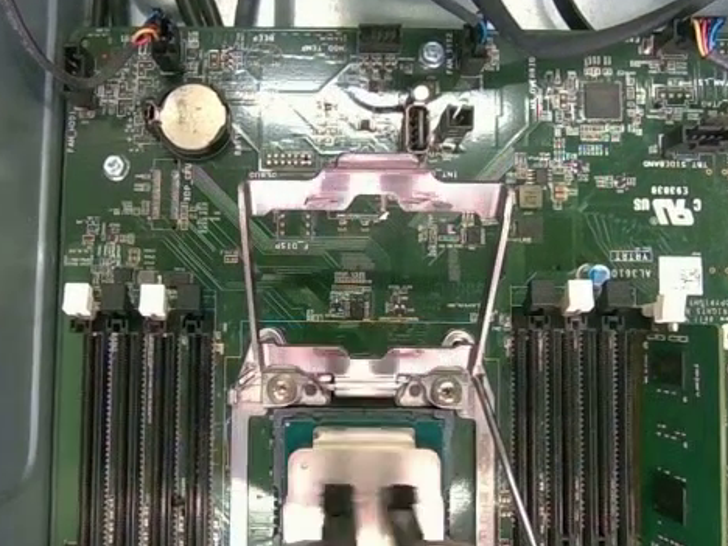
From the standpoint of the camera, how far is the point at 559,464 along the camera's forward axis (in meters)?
0.179

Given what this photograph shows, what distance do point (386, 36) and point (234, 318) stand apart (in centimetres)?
9.5

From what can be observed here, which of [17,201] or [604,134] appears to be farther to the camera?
[604,134]

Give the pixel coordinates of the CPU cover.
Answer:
[377, 196]

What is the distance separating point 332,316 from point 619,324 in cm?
8.2

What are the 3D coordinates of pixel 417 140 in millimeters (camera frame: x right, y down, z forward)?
(15, -37, 174)

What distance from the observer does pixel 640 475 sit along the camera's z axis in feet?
0.573

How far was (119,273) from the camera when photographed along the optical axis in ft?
0.585

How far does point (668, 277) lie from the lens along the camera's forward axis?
0.186 m

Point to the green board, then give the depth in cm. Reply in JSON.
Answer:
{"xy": [353, 282], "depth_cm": 18.2}

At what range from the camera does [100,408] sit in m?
0.173

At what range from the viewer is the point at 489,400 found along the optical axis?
0.180m

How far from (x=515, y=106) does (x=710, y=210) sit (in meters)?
0.066

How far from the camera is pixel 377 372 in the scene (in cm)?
17.3

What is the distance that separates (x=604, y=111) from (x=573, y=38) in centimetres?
2.4

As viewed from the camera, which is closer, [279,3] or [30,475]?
[30,475]

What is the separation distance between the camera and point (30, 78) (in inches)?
6.50

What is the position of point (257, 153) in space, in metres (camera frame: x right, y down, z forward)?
(-0.032, -0.036, 0.183)
